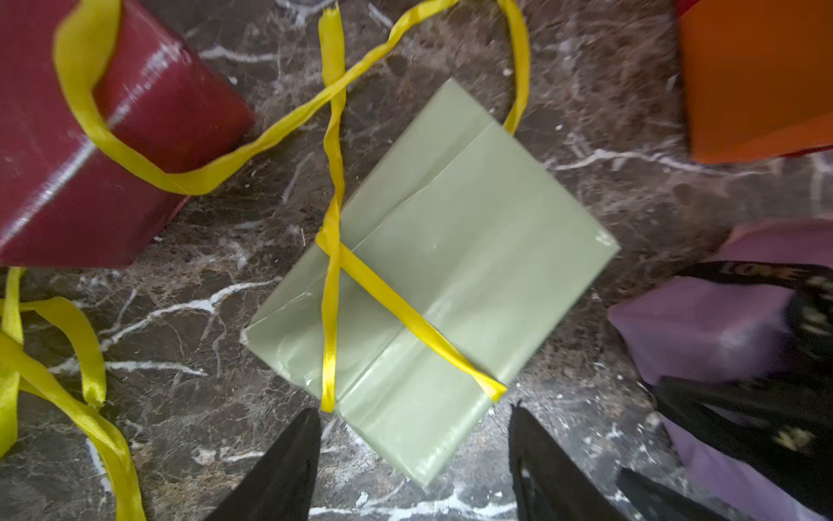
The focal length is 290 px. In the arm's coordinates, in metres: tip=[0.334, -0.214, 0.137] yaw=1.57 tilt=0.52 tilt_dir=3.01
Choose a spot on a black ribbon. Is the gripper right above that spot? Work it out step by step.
Black ribbon: pixel (757, 273)
Where the gripper would land: (404, 367)
Gap right in the image ~ 0.223 m
Gap up in the image ~ 0.046 m
Image right, in the arm's axes = (cos(yaw), sin(yaw)) = (cos(1.57), sin(1.57)) = (0.001, 1.000)
Image up, in the arm's axes = (-sin(yaw), cos(yaw)) = (-1.000, 0.001)
Move = gap right * image right + gap up * image up = 0.223 * (0.001, 1.000) + 0.046 * (-1.000, 0.001) = (-0.046, 0.223) m
New position = tip + move = (0.334, -0.214) + (-0.046, 0.223) = (0.288, 0.009) m
Length of the move = sqrt((-0.046)**2 + 0.223**2) = 0.228 m
Lined up (within 0.02 m)? 0.228 >= 0.02, so no
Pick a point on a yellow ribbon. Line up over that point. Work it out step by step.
Yellow ribbon: pixel (332, 316)
Where the gripper would land: (404, 367)
Gap right in the image ~ -0.036 m
Gap up in the image ~ 0.026 m
Image right, in the arm's axes = (cos(yaw), sin(yaw)) = (cos(1.57), sin(1.57)) = (0.001, 1.000)
Image up, in the arm's axes = (-sin(yaw), cos(yaw)) = (-1.000, 0.001)
Move = gap right * image right + gap up * image up = -0.036 * (0.001, 1.000) + 0.026 * (-1.000, 0.001) = (-0.026, -0.036) m
New position = tip + move = (0.334, -0.214) + (-0.026, -0.036) = (0.308, -0.250) m
Length of the move = sqrt((-0.026)**2 + (-0.036)**2) = 0.044 m
Already lined up (within 0.02 m)? 0.044 >= 0.02, so no
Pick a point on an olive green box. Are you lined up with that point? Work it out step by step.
Olive green box: pixel (451, 270)
Where the gripper would land: (404, 367)
Gap right in the image ~ 0.026 m
Gap up in the image ~ 0.048 m
Image right, in the arm's axes = (cos(yaw), sin(yaw)) = (cos(1.57), sin(1.57)) = (0.001, 1.000)
Image up, in the arm's axes = (-sin(yaw), cos(yaw)) = (-1.000, 0.001)
Move = gap right * image right + gap up * image up = 0.026 * (0.001, 1.000) + 0.048 * (-1.000, 0.001) = (-0.048, 0.026) m
New position = tip + move = (0.334, -0.214) + (-0.048, 0.026) = (0.286, -0.188) m
Length of the move = sqrt((-0.048)**2 + 0.026**2) = 0.055 m
Lined up (within 0.02 m)? 0.055 >= 0.02, so no
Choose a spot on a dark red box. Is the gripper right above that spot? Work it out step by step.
Dark red box: pixel (97, 202)
Where the gripper would land: (404, 367)
Gap right in the image ~ -0.162 m
Gap up in the image ~ 0.082 m
Image right, in the arm's axes = (cos(yaw), sin(yaw)) = (cos(1.57), sin(1.57)) = (0.001, 1.000)
Image up, in the arm's axes = (-sin(yaw), cos(yaw)) = (-1.000, 0.001)
Move = gap right * image right + gap up * image up = -0.162 * (0.001, 1.000) + 0.082 * (-1.000, 0.001) = (-0.082, -0.162) m
New position = tip + move = (0.334, -0.214) + (-0.082, -0.162) = (0.252, -0.376) m
Length of the move = sqrt((-0.082)**2 + (-0.162)**2) = 0.182 m
Lined up (within 0.02 m)? 0.182 >= 0.02, so no
